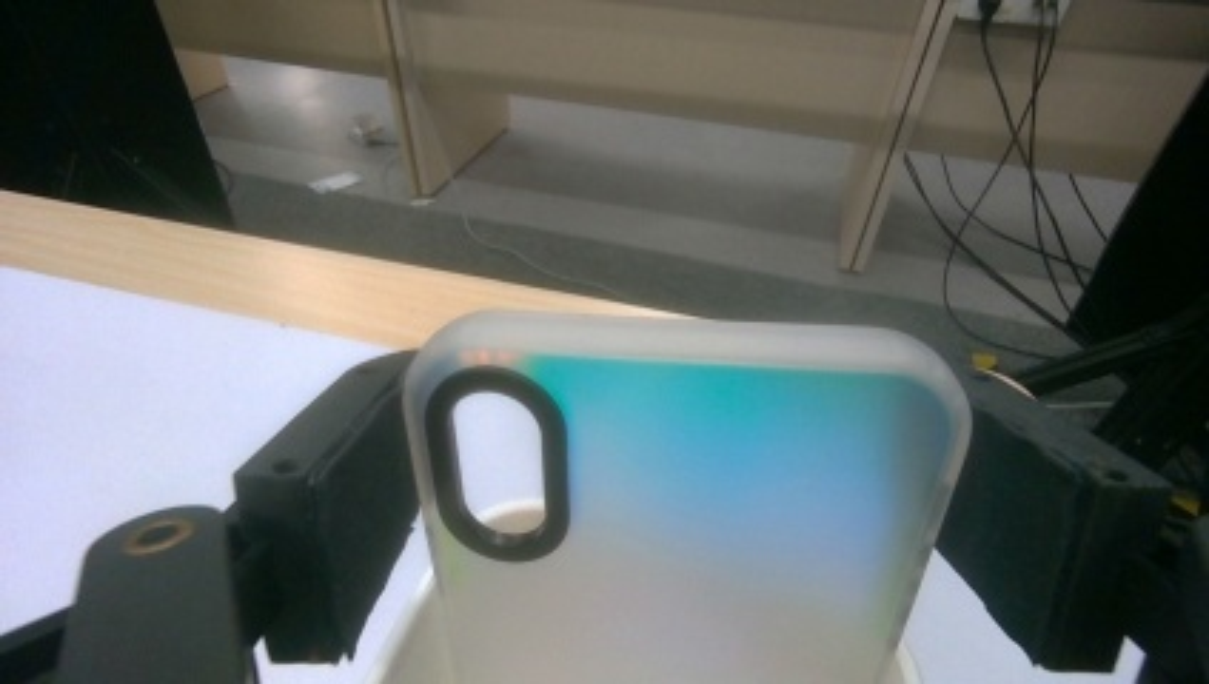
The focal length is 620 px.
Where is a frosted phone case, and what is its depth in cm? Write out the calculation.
Position in the image: (754, 443)
Edges: (423, 498), (948, 498)
Size in the image = 948 − 423 = 525 px
Physical size ≈ 6.2 cm
Depth = focal length × physical size ÷ size in the image = 620 × 6.2 ÷ 525 = 7.3 cm
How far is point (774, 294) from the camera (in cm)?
150.2
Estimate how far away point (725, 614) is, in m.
0.081
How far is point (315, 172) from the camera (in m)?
1.859
